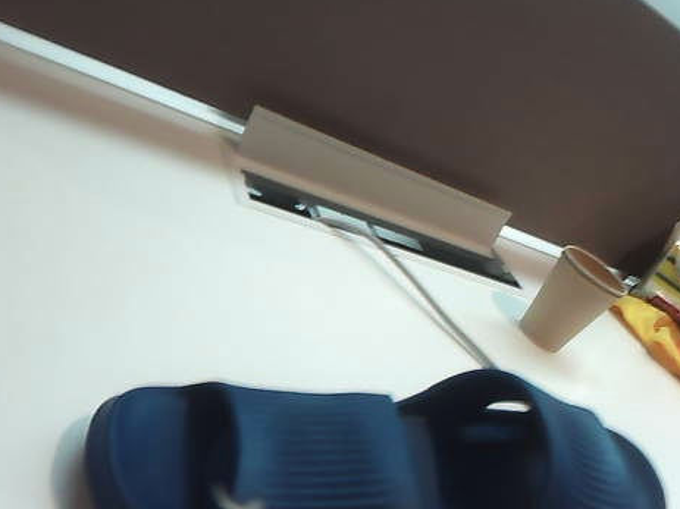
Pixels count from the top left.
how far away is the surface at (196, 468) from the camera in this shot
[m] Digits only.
0.320
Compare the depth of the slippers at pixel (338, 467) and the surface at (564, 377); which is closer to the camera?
slippers at pixel (338, 467)
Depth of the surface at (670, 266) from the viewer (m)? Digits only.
0.918
